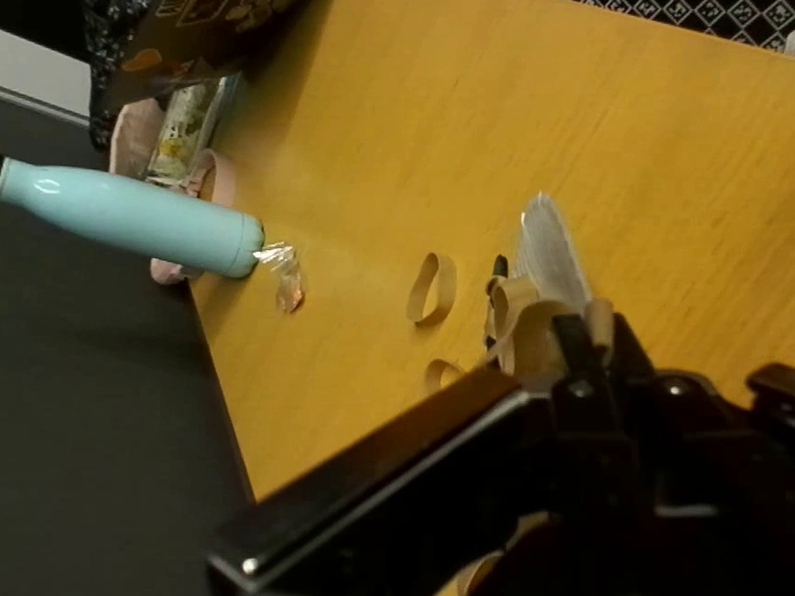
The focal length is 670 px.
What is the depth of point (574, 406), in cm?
12.0
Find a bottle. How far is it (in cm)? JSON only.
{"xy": [125, 212], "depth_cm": 61.4}
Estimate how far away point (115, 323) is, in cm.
75.7
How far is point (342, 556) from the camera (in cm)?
9.2
